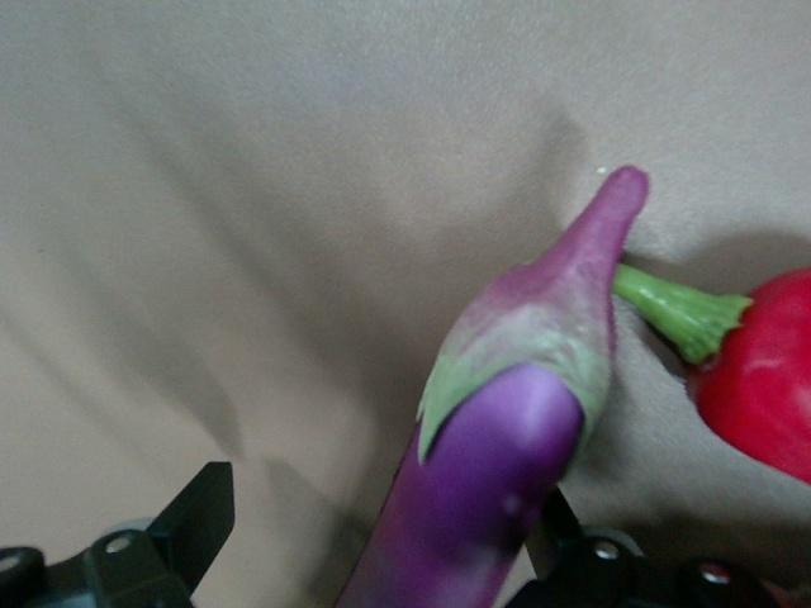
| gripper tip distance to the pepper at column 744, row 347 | 117 millimetres |
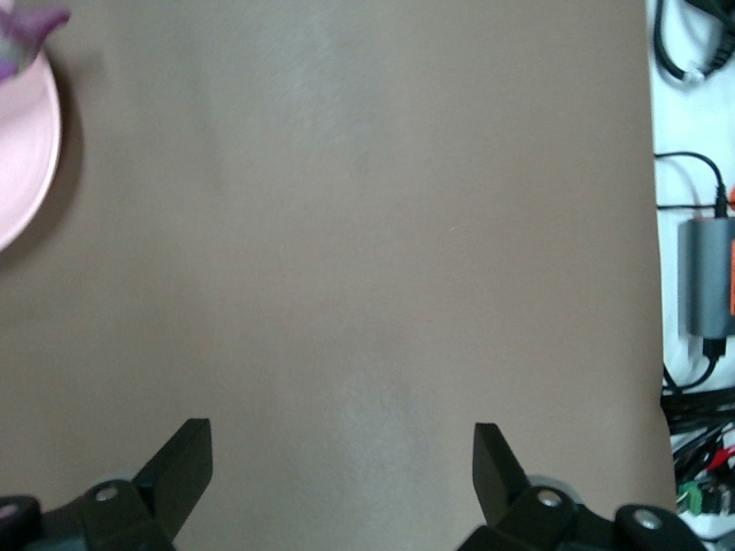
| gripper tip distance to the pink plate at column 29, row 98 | 287 millimetres |
